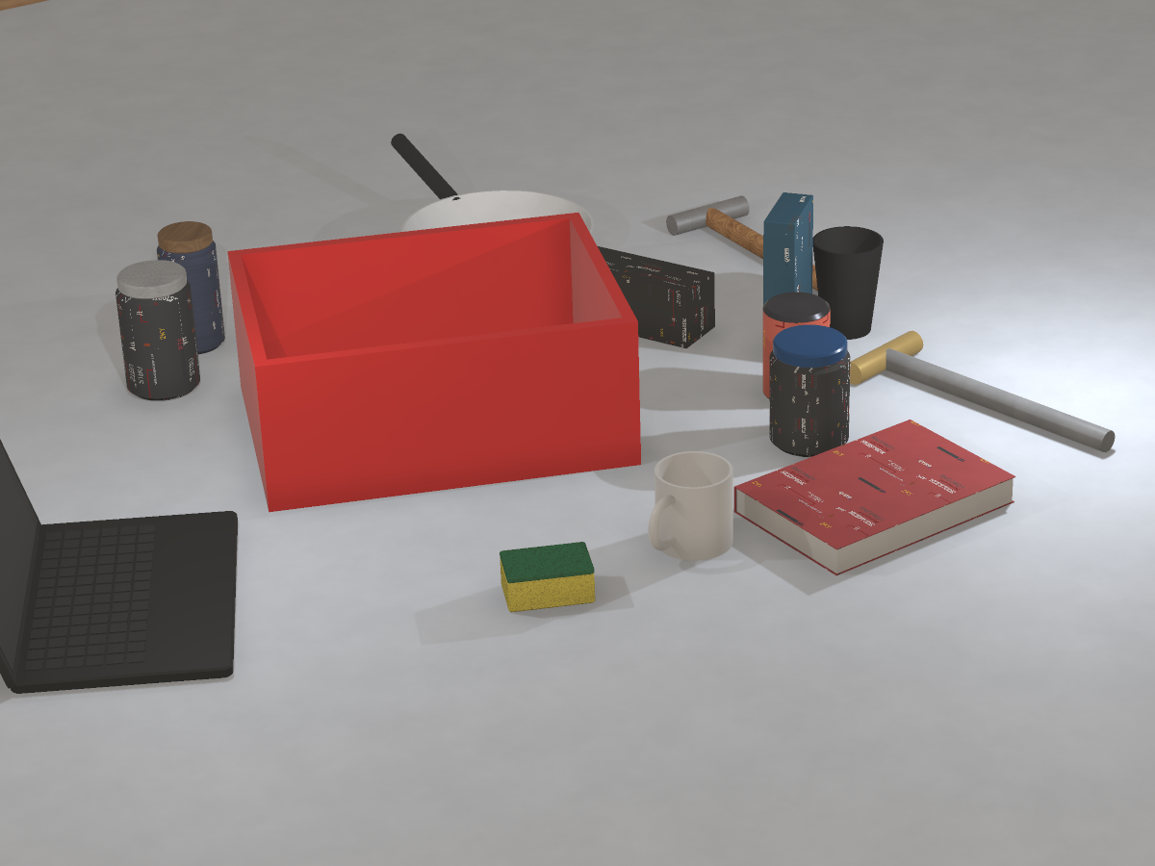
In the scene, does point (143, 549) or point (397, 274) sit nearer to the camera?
point (143, 549)

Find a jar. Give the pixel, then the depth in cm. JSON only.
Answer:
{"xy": [157, 330], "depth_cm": 302.7}

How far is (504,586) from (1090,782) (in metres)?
0.615

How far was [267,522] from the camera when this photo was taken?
2.817 m

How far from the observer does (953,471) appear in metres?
2.806

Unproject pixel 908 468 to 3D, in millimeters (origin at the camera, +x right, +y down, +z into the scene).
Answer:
(343, 36, 2816)

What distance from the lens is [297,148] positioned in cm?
374.6

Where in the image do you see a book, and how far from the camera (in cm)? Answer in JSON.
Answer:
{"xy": [873, 496], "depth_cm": 276.6}

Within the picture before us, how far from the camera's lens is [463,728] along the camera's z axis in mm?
2469

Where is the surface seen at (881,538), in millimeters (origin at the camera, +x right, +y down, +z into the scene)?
(303, 105, 2709)

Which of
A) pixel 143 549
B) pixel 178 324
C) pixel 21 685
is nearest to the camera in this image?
pixel 21 685

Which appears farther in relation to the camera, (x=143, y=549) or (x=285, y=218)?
(x=285, y=218)

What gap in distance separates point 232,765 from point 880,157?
156.9 centimetres

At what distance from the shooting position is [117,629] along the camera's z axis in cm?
261.5

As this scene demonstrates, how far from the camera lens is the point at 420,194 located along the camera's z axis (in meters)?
3.586

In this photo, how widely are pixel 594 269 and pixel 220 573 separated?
21.76 inches

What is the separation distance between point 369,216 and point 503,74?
0.540m

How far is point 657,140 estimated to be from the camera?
146.86 inches

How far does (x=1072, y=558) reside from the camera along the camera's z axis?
2.704 m
